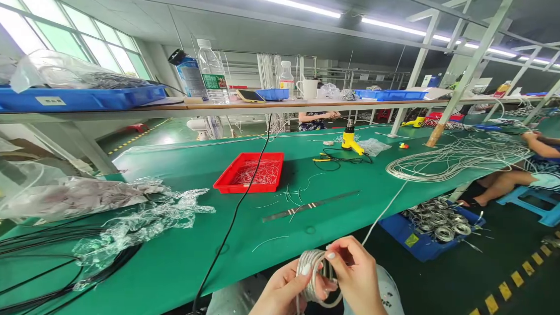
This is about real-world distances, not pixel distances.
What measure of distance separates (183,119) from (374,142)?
17.690ft

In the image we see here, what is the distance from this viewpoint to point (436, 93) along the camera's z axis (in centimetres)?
92.2

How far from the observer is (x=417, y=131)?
1.594 meters

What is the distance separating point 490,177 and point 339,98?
8.725 feet

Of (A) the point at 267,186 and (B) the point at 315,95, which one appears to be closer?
(A) the point at 267,186

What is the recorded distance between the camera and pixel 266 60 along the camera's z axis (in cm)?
207.2

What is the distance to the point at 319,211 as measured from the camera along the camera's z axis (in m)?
0.576

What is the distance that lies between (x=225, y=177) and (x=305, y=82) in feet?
2.348

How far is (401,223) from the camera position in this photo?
1032 millimetres

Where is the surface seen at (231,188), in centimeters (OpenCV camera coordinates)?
(-19.0, 16.5, 71.7)

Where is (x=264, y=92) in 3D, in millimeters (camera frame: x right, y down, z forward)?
(-61, -355, 667)

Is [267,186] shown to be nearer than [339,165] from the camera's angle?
Yes

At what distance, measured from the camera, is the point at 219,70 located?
0.523 metres

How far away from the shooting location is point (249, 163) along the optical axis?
3.121 ft

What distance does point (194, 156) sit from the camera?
127.1 centimetres

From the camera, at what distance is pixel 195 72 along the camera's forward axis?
583 mm

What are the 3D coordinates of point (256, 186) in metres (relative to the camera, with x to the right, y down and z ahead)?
(-0.090, 0.152, 0.692)

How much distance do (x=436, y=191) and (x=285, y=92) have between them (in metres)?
0.865

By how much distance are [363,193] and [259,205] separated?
425 millimetres

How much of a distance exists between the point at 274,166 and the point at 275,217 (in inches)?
15.18
